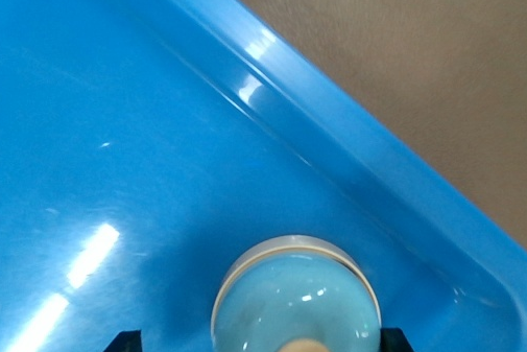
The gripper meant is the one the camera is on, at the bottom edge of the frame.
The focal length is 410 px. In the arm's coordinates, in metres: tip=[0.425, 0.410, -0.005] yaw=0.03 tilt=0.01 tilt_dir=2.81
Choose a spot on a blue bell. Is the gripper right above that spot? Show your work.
Blue bell: at (296, 346)
Going straight down, the gripper lands at: (261, 336)
Offset right in the image ≈ 0.013 m
Offset up in the image ≈ 0.015 m, ignoring height (the point only appears below the landing spot because of the viewpoint)
Image right, in the arm's axes = (cos(yaw), sin(yaw)) = (cos(0.03), sin(0.03)) = (1.000, 0.030)
Image up, in the arm's axes = (-sin(yaw), cos(yaw)) = (-0.030, 1.000)
Move = offset right × image right + offset up × image up = 0.013 × (1.000, 0.030) + 0.015 × (-0.030, 1.000) = (0.013, 0.015) m
New position = tip + move = (0.425, 0.410) + (0.013, 0.015) = (0.438, 0.425) m
Length of the move = √(0.013² + 0.015²) = 0.01985 m
Lined up (within 0.02 m)? 0.01985 < 0.02, so yes
